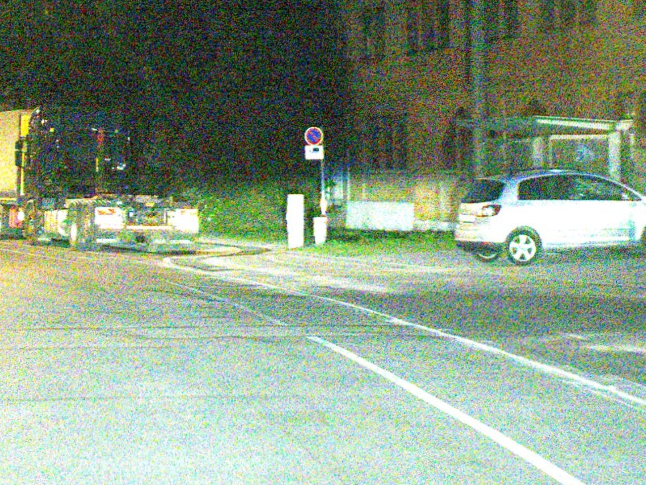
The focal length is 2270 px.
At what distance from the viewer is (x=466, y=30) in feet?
190

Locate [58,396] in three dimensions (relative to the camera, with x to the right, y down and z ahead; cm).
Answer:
(-192, 112, 1649)

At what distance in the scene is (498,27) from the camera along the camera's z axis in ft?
163

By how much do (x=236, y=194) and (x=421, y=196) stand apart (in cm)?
668

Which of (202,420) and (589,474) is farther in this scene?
(202,420)

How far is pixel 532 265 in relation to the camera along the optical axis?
1528 inches

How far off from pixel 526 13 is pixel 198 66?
958 inches

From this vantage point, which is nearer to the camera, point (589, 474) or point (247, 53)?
point (589, 474)

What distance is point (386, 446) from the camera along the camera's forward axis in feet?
43.6

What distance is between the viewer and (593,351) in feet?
68.3

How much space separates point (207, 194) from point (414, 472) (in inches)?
2143

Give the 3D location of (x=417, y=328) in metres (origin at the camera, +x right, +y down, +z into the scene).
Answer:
(1.06, 0.95, 25.54)

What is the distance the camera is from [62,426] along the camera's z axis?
47.1ft

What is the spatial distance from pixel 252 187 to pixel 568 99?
15135 millimetres

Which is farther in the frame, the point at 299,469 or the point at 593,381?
the point at 593,381

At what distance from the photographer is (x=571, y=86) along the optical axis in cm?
5145

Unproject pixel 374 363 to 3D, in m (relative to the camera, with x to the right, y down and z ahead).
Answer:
(0.45, 1.04, 19.90)

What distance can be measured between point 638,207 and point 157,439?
26773 mm

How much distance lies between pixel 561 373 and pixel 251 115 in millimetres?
45339

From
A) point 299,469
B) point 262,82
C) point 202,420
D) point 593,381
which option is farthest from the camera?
point 262,82

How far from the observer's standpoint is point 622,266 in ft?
125

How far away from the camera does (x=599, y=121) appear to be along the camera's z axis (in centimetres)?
5009

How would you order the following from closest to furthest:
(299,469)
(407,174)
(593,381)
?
(299,469) → (593,381) → (407,174)
